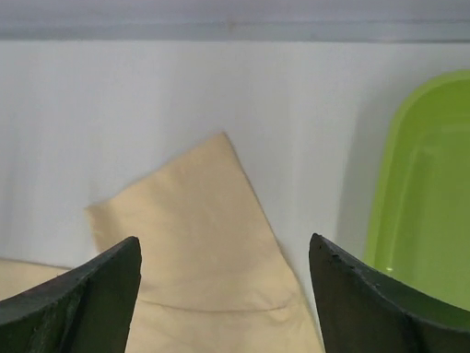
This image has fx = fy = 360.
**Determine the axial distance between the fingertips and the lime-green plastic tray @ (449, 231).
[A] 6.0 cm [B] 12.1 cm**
[B]

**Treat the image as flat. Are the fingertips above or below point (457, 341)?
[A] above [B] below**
[A]

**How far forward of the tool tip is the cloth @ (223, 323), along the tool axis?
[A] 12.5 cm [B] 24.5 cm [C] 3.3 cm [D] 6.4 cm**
[D]

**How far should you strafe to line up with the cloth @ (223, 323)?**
left: 0.8 cm

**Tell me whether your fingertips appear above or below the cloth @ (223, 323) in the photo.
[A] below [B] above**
[B]

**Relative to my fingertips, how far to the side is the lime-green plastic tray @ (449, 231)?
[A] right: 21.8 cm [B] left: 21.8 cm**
[A]

